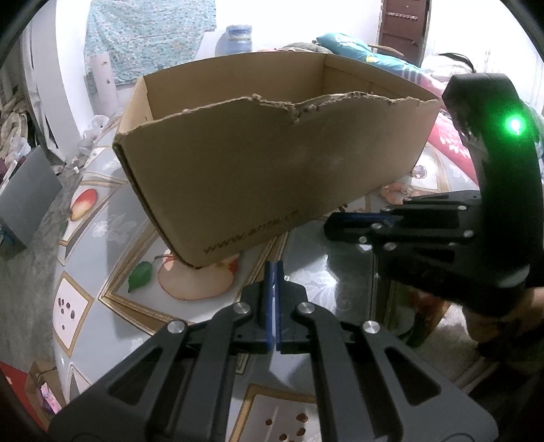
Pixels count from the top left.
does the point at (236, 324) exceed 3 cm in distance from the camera yes
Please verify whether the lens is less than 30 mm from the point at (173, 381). no
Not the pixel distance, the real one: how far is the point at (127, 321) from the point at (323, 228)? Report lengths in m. 0.179 m
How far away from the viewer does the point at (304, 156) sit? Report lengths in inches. 4.5 in
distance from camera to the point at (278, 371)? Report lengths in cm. 10.4 cm
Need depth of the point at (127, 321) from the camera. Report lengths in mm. 114 mm
